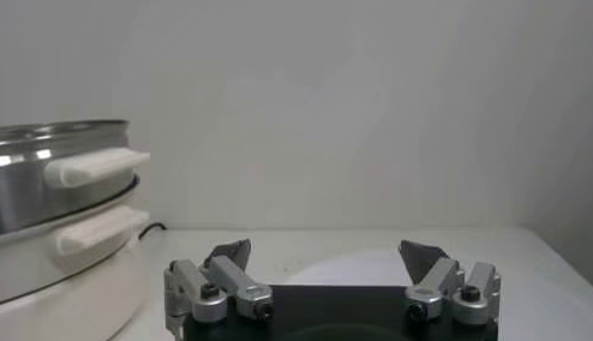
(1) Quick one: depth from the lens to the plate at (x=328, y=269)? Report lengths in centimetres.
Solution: That's 49.3 centimetres.
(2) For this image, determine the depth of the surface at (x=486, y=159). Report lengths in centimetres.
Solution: About 61.2 centimetres.
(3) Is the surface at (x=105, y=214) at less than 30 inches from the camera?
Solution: Yes.
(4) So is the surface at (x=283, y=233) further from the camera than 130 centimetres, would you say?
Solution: No.
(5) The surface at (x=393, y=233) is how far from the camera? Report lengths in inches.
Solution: Close to 25.5 inches.
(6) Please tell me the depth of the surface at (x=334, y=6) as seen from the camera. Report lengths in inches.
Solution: The camera is 23.7 inches from the surface at (x=334, y=6).
